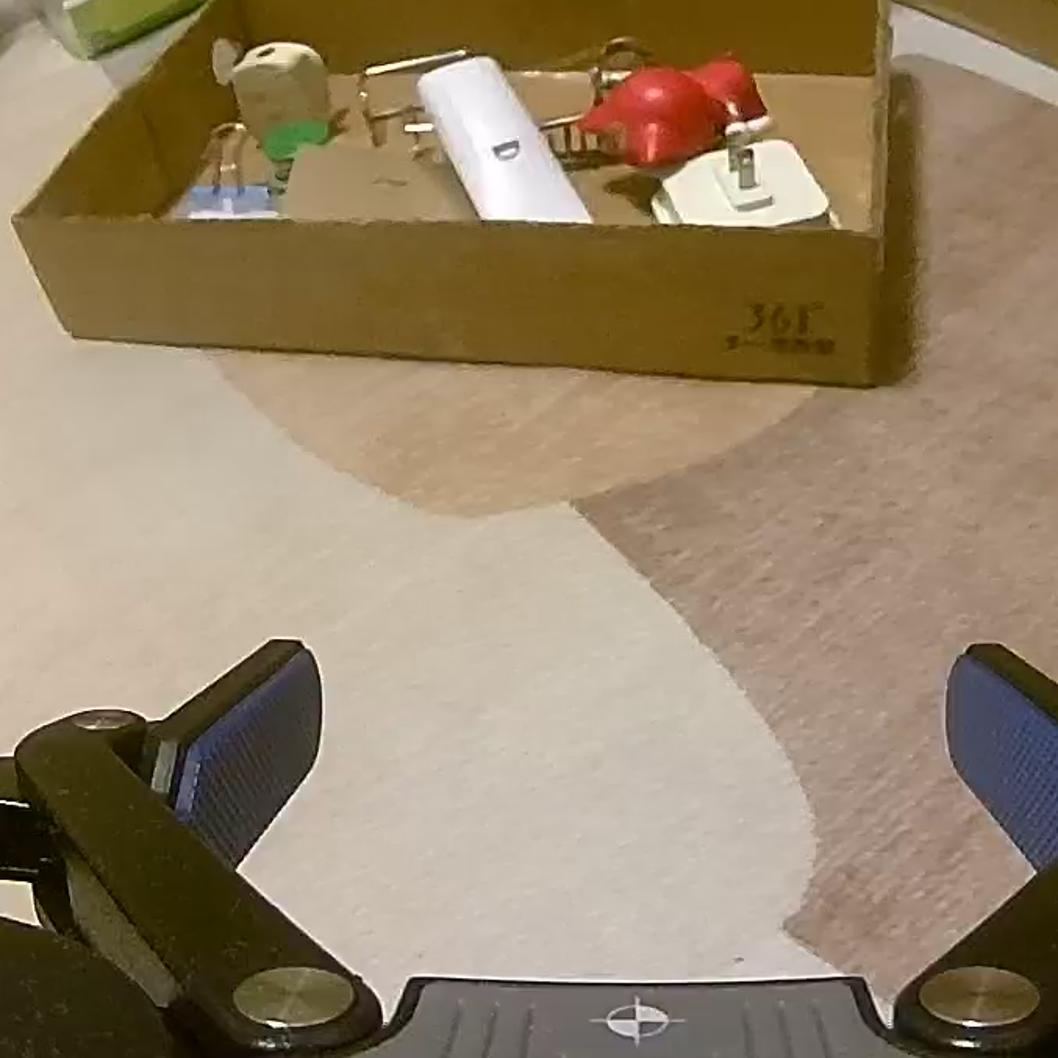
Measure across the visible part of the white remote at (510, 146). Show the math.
Actual size ≈ 3.9 cm
Edges: (458, 178), (540, 129)
Apparent size = √((540 − 458)² + (178 − 129)²) = 96 px
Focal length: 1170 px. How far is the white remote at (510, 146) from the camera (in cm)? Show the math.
Distance = focal length × actual size ÷ apparent size = 1170 × 3.9 ÷ 96 = 47.5 cm
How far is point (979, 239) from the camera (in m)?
0.449
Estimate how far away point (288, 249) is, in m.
0.396
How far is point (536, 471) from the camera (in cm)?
38.5
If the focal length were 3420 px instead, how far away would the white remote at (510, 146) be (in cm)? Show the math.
Distance = focal length × actual size ÷ apparent size = 3420 × 3.9 ÷ 96 = 138.9 cm
